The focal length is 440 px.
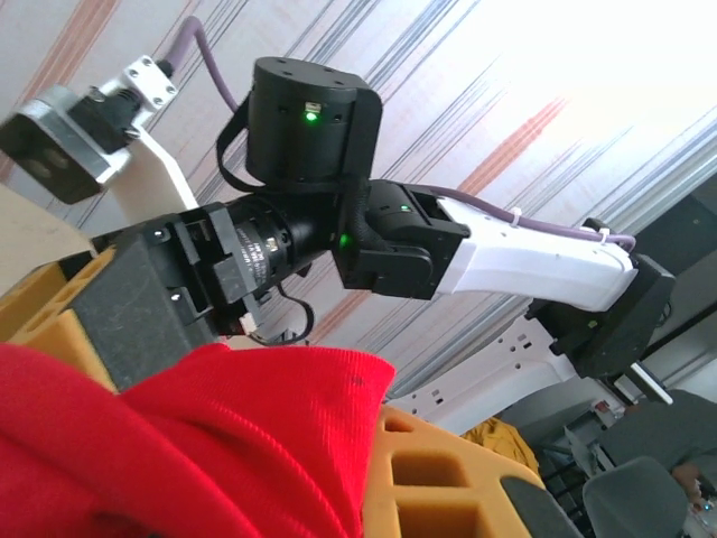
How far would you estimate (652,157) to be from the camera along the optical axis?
707 millimetres

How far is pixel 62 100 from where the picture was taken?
0.569 feet

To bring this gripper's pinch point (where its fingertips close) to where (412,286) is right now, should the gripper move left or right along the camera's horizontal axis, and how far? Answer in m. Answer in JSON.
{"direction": "right", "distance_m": 0.038}

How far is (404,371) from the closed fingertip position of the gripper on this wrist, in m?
0.801

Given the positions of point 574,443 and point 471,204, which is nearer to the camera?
point 471,204

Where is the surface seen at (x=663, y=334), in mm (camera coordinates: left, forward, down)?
(-2094, 2919, 462)

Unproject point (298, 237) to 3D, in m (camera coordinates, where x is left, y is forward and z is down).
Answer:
(0.032, 0.253, -0.017)

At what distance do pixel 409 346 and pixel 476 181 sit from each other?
33.7 centimetres

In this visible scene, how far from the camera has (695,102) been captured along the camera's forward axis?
669mm

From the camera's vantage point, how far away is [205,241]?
0.185 metres

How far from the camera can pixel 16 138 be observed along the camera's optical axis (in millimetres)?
175

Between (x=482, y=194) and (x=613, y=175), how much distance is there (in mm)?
226

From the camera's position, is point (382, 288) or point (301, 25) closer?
point (382, 288)

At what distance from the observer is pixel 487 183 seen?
691mm

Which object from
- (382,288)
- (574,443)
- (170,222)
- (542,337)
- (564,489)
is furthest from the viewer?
(564,489)

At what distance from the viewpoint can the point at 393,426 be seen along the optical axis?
8.1 centimetres

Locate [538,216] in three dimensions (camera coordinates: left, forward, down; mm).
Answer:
(-311, 735, -83)

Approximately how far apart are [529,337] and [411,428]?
42.6 cm

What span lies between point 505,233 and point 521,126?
40.5cm

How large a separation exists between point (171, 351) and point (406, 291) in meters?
0.167

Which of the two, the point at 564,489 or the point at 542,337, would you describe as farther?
the point at 564,489

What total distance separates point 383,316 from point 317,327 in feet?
0.396

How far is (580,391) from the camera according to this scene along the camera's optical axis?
10.441ft

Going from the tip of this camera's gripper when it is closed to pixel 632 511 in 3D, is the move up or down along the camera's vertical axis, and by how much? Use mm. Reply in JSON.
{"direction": "down", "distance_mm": 827}

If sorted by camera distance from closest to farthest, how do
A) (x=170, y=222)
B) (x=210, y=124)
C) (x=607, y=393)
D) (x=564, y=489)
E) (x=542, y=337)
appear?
(x=170, y=222)
(x=542, y=337)
(x=210, y=124)
(x=564, y=489)
(x=607, y=393)

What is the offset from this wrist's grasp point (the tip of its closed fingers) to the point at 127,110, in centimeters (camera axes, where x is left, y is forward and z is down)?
(9.5, 8.6, -9.9)

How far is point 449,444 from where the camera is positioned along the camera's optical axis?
0.238ft
